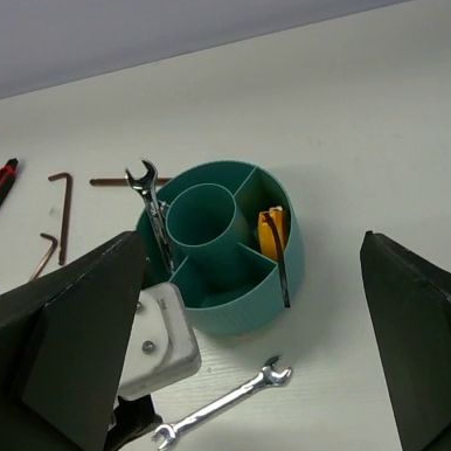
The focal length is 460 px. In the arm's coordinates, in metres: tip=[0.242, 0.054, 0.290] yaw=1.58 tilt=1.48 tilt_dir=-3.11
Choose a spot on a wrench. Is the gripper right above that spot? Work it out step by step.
Wrench: pixel (143, 185)
Spot straight below the gripper: (342, 403)
Gap right in the image: about -0.151 m
Gap up in the image: about 0.171 m
Image right, in the arm's axes = (cos(yaw), sin(yaw)) = (cos(1.58), sin(1.58)) = (-0.009, 1.000)
Image up, in the arm's axes = (-sin(yaw), cos(yaw)) = (-1.000, -0.009)
Move = gap right * image right + gap up * image up = -0.151 * (-0.009, 1.000) + 0.171 * (-1.000, -0.009) = (-0.170, -0.153) m
Goal = tip + move = (0.242, 0.054) + (-0.170, -0.153) = (0.072, -0.099) m
Length of the move = sqrt((-0.170)^2 + (-0.153)^2) = 0.229 m
Lined up (within 0.02 m)? 0.229 >= 0.02, so no
